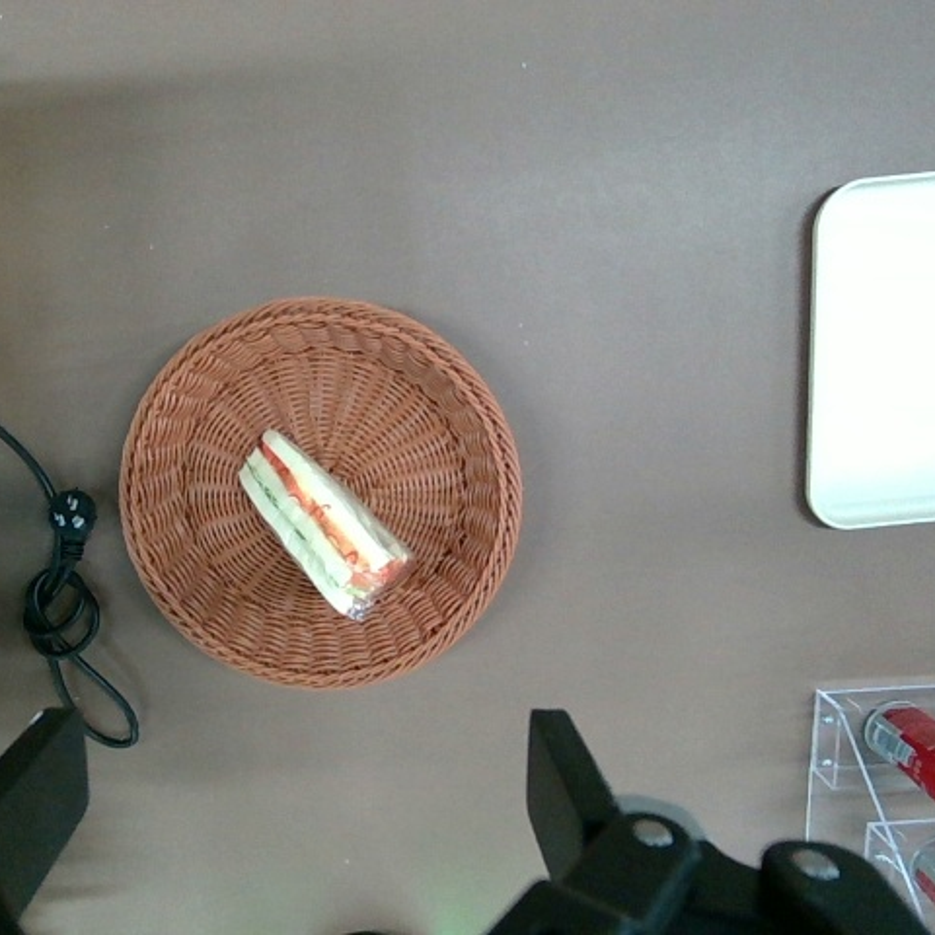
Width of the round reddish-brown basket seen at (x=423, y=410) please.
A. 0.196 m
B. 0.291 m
B.
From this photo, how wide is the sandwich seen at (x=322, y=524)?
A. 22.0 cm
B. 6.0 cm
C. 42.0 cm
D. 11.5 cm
B.
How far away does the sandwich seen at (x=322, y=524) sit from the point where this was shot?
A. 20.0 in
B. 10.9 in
A.
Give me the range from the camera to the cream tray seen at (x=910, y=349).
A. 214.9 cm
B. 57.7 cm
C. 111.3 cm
B.
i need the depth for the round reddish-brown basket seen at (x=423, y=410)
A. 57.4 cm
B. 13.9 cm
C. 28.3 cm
A.
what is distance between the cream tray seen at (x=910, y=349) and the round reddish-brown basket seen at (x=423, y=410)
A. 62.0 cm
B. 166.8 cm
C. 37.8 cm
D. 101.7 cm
C.
